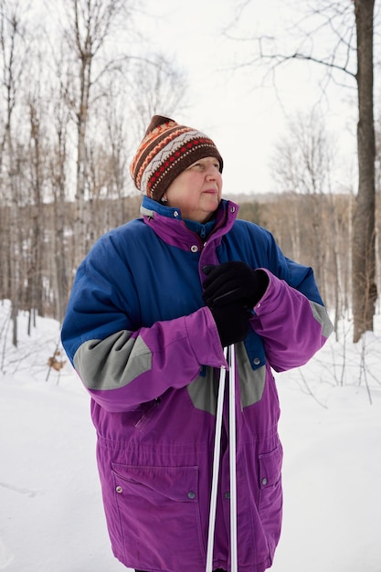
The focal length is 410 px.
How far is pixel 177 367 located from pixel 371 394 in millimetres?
3354

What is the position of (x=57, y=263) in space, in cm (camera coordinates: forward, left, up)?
(1772, 571, 96)

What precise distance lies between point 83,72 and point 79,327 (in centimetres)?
902

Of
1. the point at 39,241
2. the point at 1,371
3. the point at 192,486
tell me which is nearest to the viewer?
the point at 192,486

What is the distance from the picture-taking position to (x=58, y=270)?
1611cm

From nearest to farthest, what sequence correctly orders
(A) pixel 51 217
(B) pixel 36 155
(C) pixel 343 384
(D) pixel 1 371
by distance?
1. (C) pixel 343 384
2. (D) pixel 1 371
3. (B) pixel 36 155
4. (A) pixel 51 217

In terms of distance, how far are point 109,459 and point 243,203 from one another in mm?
49209

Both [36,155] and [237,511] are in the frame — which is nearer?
[237,511]

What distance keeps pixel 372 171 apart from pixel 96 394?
6519 millimetres

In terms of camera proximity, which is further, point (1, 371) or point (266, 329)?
point (1, 371)

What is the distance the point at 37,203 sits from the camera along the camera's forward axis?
15414mm

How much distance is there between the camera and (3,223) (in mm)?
21016

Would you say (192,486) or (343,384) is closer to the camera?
(192,486)

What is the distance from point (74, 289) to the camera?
4.09ft

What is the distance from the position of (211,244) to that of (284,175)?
60.7 ft

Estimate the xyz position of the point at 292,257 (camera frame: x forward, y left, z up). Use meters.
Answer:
(30.23, -7.47, 2.10)

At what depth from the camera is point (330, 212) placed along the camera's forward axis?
1739 centimetres

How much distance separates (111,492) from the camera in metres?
1.25

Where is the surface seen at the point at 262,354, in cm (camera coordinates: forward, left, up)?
(132, -23, -22)

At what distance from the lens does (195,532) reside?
3.86 feet

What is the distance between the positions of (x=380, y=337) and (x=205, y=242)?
5160mm

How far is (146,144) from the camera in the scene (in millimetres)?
1448

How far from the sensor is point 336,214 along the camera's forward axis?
2516 centimetres
